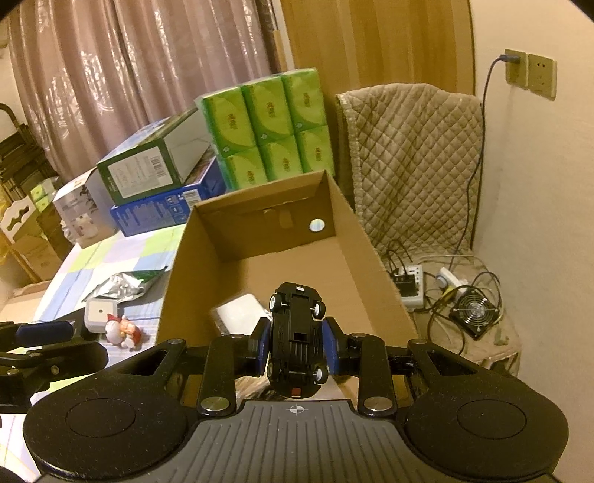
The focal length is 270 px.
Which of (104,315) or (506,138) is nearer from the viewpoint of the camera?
(104,315)

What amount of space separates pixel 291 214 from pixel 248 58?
1.181 m

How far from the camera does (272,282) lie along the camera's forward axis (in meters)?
0.424

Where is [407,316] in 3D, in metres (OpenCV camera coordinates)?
(0.083, 0.043, 0.190)

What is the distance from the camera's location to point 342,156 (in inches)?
25.41

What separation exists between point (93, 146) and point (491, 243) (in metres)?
2.101

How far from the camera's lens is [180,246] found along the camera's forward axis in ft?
1.057

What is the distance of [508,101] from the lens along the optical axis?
439mm

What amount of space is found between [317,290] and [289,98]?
14.99 inches

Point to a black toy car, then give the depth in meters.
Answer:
(295, 334), 0.125 meters

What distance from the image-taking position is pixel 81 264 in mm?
589

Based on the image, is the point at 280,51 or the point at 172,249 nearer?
the point at 172,249

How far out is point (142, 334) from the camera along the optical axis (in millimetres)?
394

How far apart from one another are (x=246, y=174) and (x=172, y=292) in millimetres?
350

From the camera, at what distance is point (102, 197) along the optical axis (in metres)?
0.613

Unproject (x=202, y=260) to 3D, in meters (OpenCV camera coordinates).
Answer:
(-0.134, 0.004, 0.386)

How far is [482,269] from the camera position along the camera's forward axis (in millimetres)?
720

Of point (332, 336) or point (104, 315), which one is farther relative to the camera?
point (104, 315)
